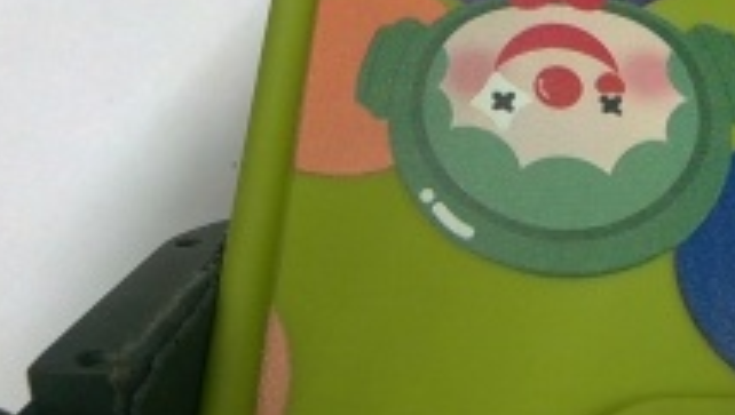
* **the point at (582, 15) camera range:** 8.3 cm
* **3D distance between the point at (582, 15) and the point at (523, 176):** 2.2 cm
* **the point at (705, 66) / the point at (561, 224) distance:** 2.6 cm
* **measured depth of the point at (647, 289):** 6.9 cm
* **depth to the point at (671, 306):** 6.8 cm
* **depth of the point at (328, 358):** 7.2 cm
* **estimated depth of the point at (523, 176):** 7.6 cm
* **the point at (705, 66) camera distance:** 7.8 cm
